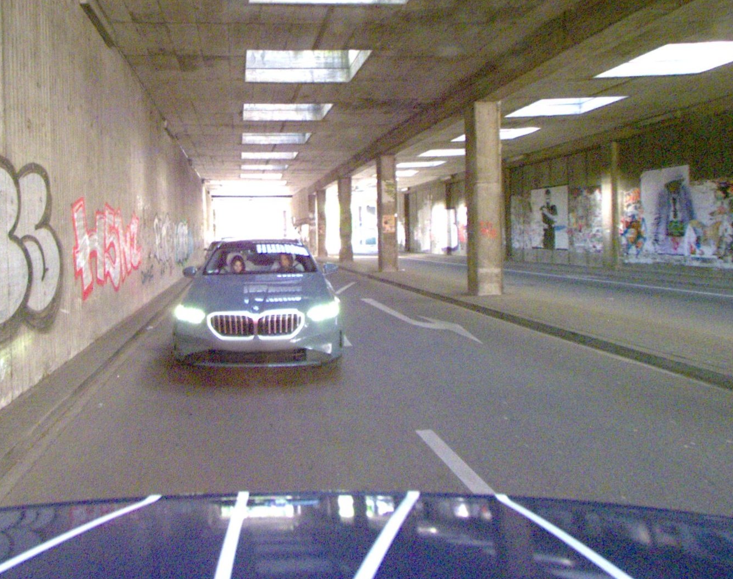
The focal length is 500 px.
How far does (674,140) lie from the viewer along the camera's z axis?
700 inches

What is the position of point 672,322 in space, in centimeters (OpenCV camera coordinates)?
(486, 49, 1003)

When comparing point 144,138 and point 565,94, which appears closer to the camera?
point 144,138

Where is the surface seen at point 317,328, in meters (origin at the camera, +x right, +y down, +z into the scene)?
(-0.56, 0.40, 5.28)

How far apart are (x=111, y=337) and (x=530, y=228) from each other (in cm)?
2163

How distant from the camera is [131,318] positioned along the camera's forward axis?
9.02m

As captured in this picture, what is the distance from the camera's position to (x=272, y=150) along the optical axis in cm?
1853

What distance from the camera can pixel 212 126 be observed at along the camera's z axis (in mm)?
14001

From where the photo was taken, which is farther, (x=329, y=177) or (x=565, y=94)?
(x=329, y=177)

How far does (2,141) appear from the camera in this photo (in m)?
3.68

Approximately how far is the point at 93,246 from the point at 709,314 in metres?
11.0

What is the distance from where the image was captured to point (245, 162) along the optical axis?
21670 mm

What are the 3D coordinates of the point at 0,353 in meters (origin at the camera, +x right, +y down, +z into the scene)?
(-3.16, 0.59, 3.79)

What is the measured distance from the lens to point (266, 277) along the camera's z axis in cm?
845

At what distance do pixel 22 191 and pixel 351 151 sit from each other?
16.3 metres

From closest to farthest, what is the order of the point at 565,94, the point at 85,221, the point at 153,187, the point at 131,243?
the point at 85,221
the point at 131,243
the point at 153,187
the point at 565,94

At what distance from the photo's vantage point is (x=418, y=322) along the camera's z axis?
966cm

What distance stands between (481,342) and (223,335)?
173 inches

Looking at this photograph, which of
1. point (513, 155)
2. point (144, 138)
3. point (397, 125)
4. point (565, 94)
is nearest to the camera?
point (144, 138)

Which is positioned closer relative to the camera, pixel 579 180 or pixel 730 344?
pixel 730 344

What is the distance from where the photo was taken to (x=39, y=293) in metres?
4.62

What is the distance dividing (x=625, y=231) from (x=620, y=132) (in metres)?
3.46

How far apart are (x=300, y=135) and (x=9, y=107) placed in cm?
1251
